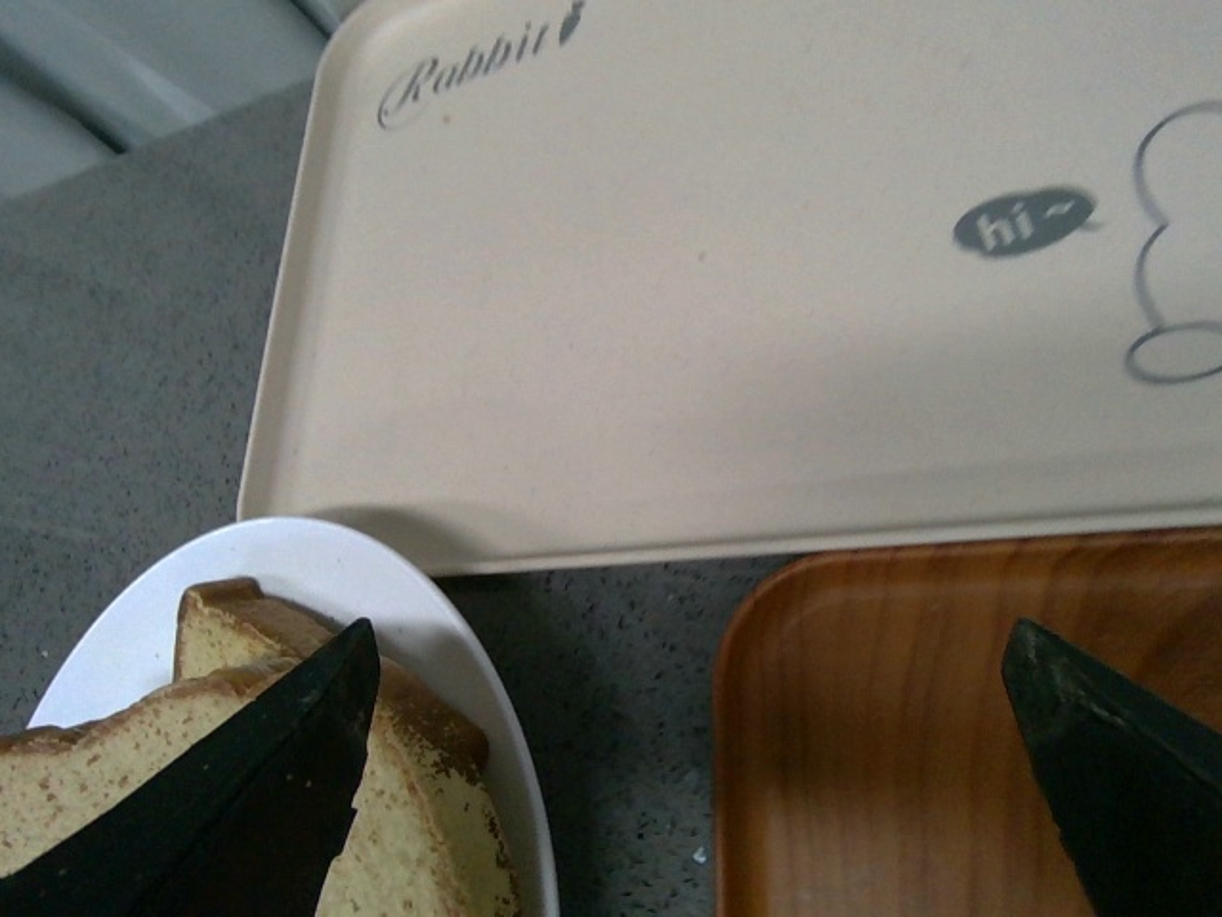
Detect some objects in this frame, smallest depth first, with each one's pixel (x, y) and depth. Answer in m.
1. bread slice: [424, 807]; 0.147 m
2. brown wooden tray: [871, 757]; 0.173 m
3. bread slice: [54, 782]; 0.186 m
4. white plate: [338, 572]; 0.220 m

